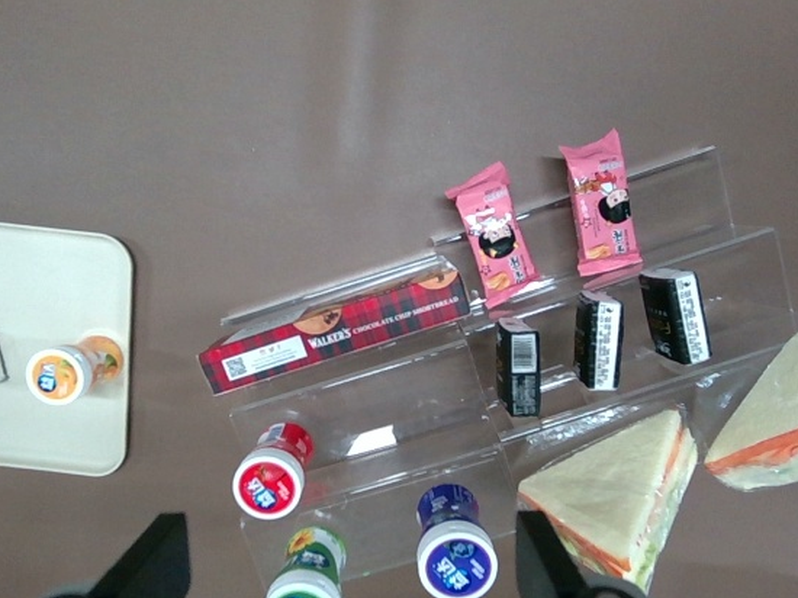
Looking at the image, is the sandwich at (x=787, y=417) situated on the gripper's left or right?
The answer is right.

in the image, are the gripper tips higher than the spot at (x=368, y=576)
Yes.

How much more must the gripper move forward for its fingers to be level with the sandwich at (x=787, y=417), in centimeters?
24.0cm from the fingertips.

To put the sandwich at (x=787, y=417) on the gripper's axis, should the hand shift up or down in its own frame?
Move the gripper down.

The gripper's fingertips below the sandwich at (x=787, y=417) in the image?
Yes.

